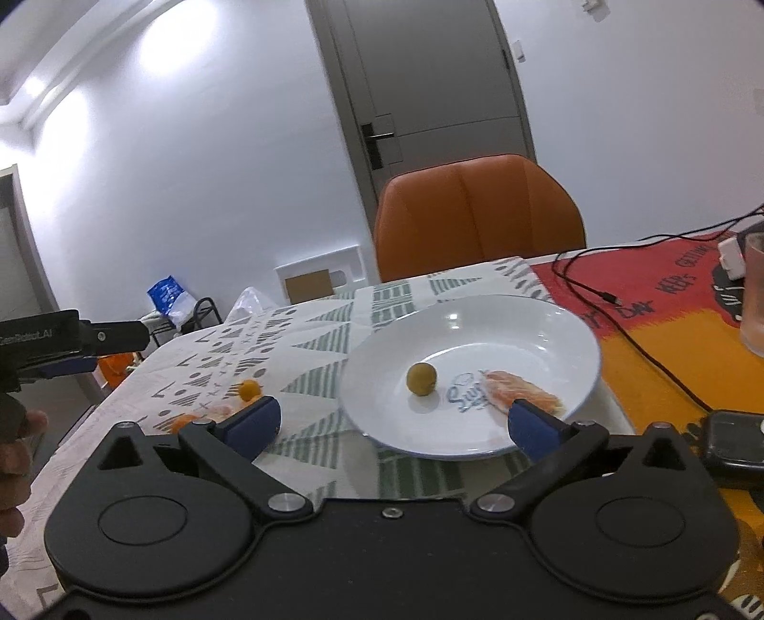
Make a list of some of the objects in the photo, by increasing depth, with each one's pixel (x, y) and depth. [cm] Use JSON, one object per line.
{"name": "black electronic device", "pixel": [603, 526], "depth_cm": 4.4}
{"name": "green round fruit", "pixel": [421, 377], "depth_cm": 28.7}
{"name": "white plate", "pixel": [543, 343], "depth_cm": 29.0}
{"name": "small orange fruit", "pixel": [249, 389], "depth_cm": 34.8}
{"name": "brown leather chair", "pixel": [449, 216], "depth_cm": 77.5}
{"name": "gray door", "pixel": [426, 83], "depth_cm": 142.5}
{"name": "blue plastic bag", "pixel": [168, 297], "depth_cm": 174.6}

